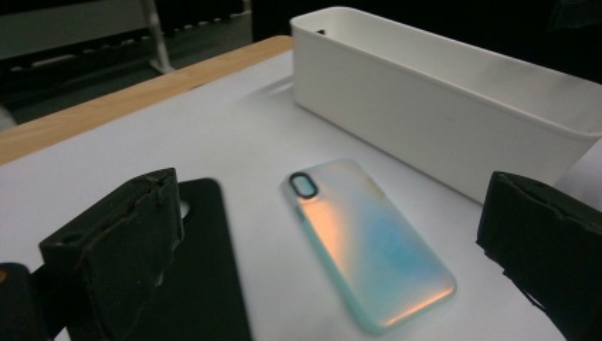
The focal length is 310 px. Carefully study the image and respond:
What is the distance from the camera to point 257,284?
0.677ft

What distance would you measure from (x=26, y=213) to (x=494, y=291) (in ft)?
1.155

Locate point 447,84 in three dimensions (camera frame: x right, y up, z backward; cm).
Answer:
(11.1, 6.5, -23.2)

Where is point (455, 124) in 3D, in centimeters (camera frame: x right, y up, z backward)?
(12.2, 3.7, -24.4)

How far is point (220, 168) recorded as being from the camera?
0.286m

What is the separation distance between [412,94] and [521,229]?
0.658 ft

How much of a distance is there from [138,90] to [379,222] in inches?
14.36

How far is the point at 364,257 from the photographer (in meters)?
0.226

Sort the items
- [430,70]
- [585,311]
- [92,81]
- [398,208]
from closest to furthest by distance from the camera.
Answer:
1. [585,311]
2. [398,208]
3. [430,70]
4. [92,81]

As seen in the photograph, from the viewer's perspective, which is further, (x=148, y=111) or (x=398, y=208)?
(x=148, y=111)

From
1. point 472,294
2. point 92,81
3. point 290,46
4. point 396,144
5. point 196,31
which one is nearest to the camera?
point 472,294

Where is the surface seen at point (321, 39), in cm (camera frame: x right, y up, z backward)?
(1.9, 12.6, -29.3)

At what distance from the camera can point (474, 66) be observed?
29.9 centimetres

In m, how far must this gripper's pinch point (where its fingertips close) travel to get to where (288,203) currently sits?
0.149

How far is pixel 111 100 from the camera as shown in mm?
398

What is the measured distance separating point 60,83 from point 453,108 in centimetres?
195.7

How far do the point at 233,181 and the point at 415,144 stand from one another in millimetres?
168

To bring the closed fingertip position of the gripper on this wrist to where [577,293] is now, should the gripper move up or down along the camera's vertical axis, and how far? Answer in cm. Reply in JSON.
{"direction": "down", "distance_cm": 1.8}

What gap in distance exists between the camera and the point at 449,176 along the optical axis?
0.901 ft

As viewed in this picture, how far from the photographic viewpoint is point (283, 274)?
21.2 cm

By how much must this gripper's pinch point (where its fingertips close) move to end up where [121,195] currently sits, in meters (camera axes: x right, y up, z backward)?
(-0.051, 0.002, 0.042)

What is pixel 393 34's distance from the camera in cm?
33.7

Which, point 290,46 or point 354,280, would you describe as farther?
point 290,46

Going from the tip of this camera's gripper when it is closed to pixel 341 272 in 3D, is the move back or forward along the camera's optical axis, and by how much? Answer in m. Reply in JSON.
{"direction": "forward", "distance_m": 0.103}

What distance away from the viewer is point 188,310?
18.2 cm

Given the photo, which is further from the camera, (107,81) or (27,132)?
(107,81)

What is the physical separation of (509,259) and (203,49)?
7.248 ft
